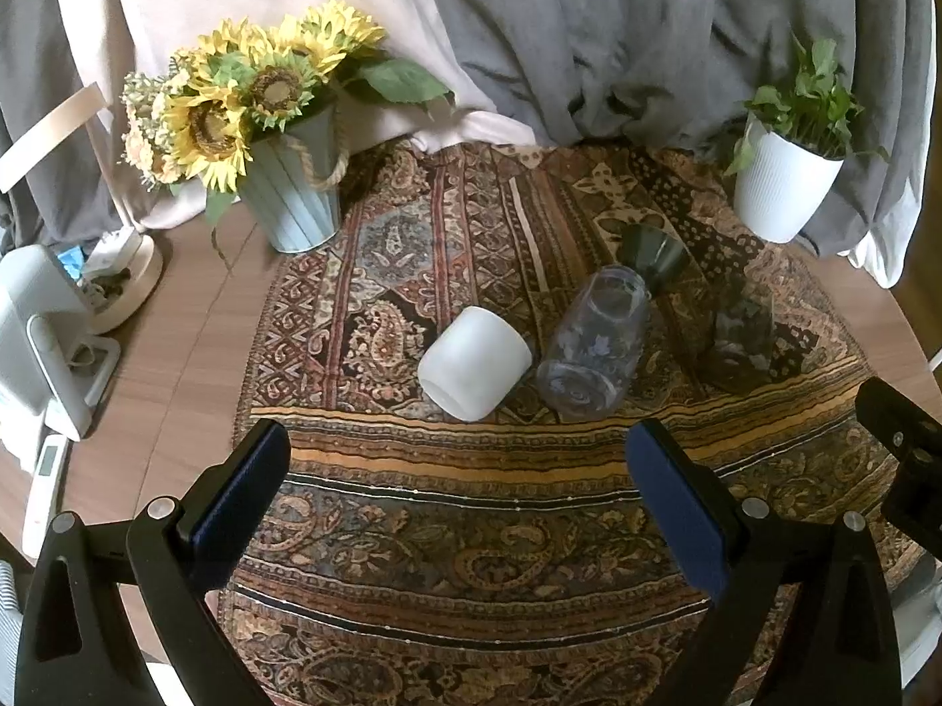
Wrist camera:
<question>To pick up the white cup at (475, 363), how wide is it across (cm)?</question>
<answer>Something like 6.4 cm.</answer>
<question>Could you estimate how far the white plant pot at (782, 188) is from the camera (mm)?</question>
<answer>Its depth is about 363 mm.</answer>
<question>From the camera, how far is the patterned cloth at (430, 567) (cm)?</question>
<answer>Maybe 23.9 cm.</answer>
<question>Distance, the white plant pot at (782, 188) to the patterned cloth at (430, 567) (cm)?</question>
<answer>I get 53.4 cm.</answer>
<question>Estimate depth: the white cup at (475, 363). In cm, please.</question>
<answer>28.5 cm from the camera.</answer>
